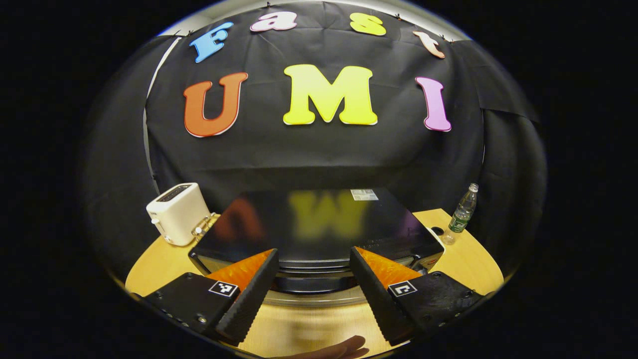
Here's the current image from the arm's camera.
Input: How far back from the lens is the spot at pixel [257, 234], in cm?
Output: Close to 17.7 centimeters.
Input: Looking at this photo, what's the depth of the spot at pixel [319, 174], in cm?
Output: The camera is 54.4 centimeters from the spot at pixel [319, 174].
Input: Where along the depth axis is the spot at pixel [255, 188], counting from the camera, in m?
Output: The depth is 0.551 meters.
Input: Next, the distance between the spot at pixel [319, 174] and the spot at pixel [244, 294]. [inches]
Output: About 19.5 inches, straight-line.
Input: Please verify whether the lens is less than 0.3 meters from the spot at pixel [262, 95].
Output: No
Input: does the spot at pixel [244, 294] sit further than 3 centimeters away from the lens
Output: Yes
